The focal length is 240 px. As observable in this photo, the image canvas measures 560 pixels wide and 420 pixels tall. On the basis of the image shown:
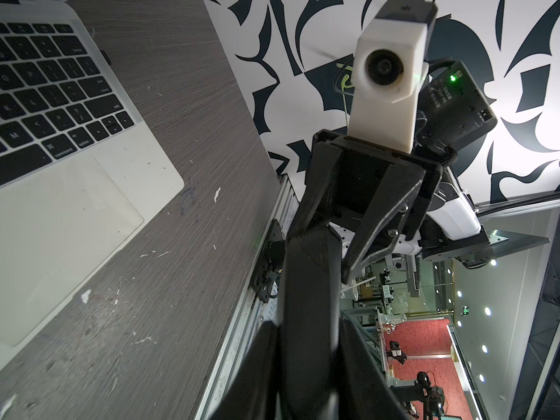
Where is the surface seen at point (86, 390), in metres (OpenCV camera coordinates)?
(-0.166, 0.146, 0.228)

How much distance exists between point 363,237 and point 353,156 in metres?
0.06

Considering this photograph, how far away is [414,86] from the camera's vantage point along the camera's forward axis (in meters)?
0.12

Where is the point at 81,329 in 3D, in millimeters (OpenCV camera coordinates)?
(-174, 99, 231)

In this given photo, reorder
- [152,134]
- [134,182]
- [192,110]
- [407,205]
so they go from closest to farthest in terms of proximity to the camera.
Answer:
[407,205] → [134,182] → [152,134] → [192,110]

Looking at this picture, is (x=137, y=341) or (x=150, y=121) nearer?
(x=137, y=341)

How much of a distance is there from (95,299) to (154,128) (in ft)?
0.69

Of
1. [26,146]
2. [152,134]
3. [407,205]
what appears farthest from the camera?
[152,134]

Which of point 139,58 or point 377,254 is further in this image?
point 139,58

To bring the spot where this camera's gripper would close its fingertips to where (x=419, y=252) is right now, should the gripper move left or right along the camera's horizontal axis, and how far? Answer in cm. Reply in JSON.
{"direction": "right", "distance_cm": 27.9}

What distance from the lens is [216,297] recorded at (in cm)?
39.8

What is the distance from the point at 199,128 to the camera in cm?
43.5

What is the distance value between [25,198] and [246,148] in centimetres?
41.8

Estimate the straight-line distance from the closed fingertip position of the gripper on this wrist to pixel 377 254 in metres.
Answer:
0.08

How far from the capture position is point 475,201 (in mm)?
686

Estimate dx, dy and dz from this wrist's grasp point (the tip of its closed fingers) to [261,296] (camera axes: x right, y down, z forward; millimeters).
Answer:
(-46, 122, 410)

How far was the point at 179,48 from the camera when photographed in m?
0.42

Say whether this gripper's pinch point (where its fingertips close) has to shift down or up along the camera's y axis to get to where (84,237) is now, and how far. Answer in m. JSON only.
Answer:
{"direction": "up", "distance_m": 0.023}

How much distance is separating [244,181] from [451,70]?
434mm

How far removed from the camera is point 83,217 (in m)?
0.24

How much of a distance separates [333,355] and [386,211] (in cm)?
8.1

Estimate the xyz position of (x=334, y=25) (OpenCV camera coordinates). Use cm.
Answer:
(13.7, -42.9, 55.7)

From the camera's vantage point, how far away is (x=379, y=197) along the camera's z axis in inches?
5.21

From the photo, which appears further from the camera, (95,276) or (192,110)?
(192,110)

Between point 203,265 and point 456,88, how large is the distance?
1.234 feet

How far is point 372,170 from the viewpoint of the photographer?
16.0 centimetres

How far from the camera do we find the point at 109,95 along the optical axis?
28.7 centimetres
